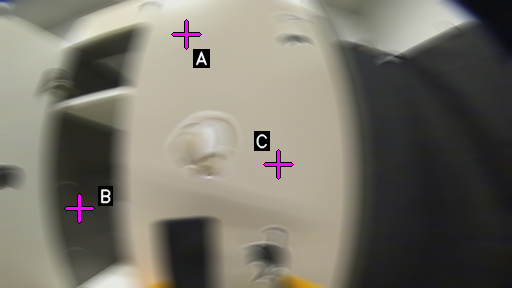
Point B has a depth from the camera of thirty-two centimetres.
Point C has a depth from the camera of twenty-three centimetres.
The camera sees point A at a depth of twenty-two centimetres.
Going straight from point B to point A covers forty-four centimetres.
